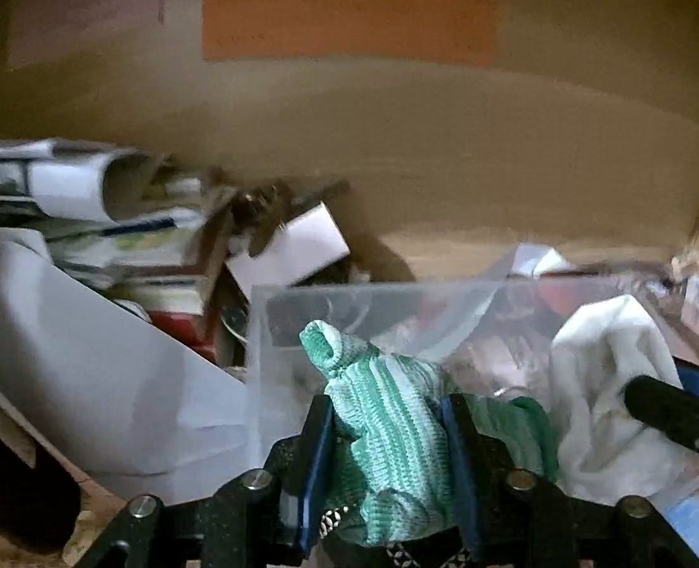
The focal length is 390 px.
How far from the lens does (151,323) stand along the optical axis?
192mm

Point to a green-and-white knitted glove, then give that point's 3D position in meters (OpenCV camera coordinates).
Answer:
(396, 431), at (0.013, 0.040, 0.101)

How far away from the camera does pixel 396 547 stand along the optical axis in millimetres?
129

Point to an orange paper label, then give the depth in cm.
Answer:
(349, 19), 21.8 cm

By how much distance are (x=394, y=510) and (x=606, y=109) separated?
1.134 feet

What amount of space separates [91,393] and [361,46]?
0.264 meters

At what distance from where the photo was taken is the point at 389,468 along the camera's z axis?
9.6 cm

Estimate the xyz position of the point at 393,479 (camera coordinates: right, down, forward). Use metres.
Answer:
(0.011, 0.052, 0.094)

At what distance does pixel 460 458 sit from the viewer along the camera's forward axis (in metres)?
0.085

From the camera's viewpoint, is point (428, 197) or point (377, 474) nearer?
point (377, 474)

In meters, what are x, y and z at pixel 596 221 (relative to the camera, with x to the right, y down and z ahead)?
(0.243, -0.067, 0.327)

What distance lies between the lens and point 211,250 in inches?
8.53

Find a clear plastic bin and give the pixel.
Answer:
[289,330]

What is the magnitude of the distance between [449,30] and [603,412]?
0.833ft

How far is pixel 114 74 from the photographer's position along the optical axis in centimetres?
21.2

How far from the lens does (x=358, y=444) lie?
10.2 centimetres

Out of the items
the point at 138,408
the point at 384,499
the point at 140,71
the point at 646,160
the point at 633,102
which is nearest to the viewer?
the point at 384,499

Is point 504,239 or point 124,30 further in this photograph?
point 504,239

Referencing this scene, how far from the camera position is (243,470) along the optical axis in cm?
19.1

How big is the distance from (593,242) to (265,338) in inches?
13.23
